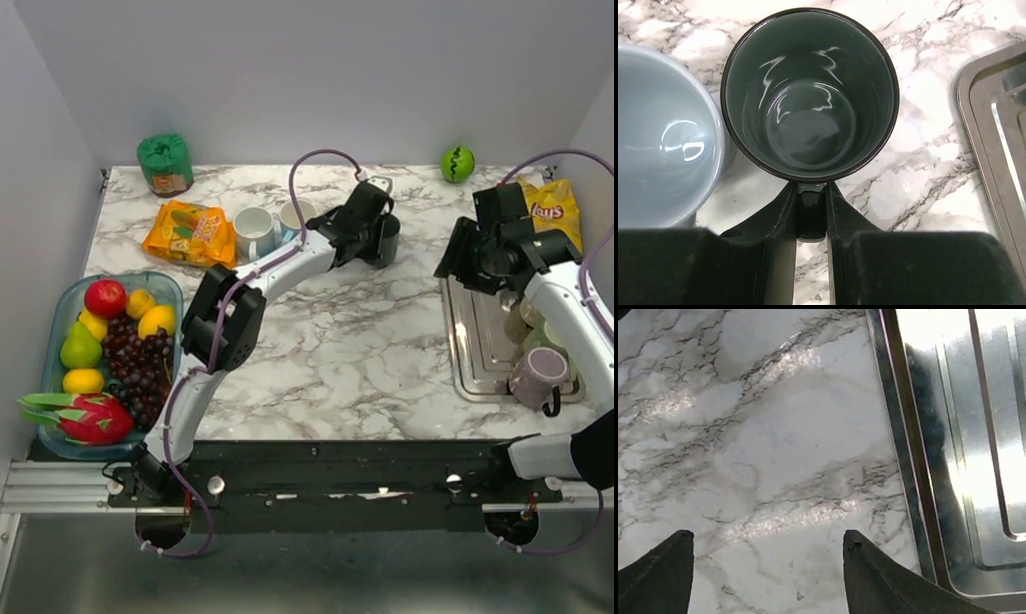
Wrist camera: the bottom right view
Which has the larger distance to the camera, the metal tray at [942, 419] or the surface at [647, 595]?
the metal tray at [942, 419]
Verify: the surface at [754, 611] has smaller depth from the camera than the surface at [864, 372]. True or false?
false
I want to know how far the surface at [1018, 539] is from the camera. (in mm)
319 mm
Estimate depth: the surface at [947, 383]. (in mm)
302 mm
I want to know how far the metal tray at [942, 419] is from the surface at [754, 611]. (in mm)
235 mm
